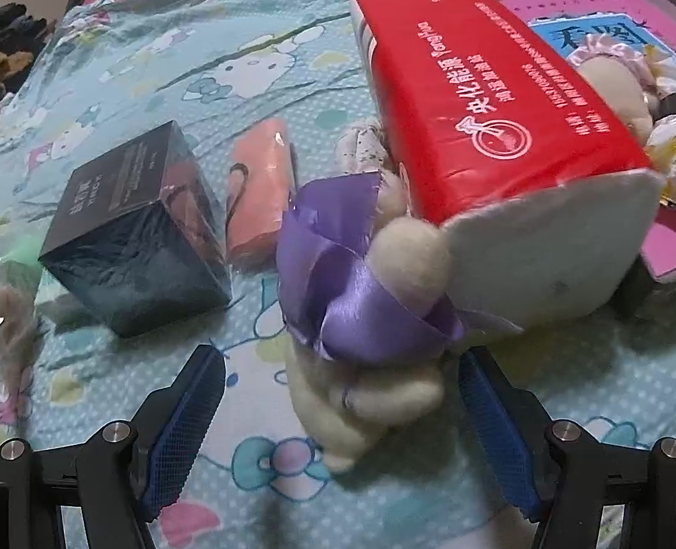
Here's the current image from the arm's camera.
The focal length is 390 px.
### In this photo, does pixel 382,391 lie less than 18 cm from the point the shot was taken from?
Yep

